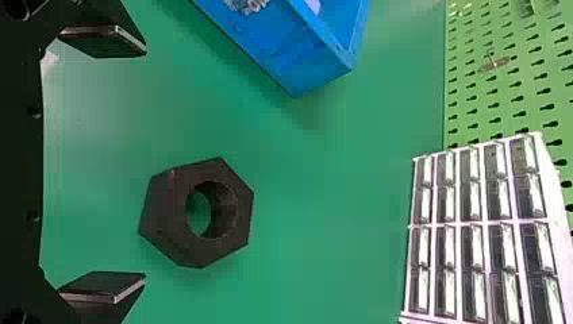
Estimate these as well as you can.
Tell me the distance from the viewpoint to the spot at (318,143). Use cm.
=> Approx. 44.4 cm.
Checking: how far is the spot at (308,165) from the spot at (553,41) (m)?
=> Approx. 0.776 m.
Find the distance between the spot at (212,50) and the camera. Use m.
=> Approx. 0.343 m.
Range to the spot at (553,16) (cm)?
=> Approx. 76.5 cm.
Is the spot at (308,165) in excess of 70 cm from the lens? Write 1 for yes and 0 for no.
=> 0
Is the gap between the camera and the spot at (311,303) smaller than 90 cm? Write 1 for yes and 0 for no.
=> 1
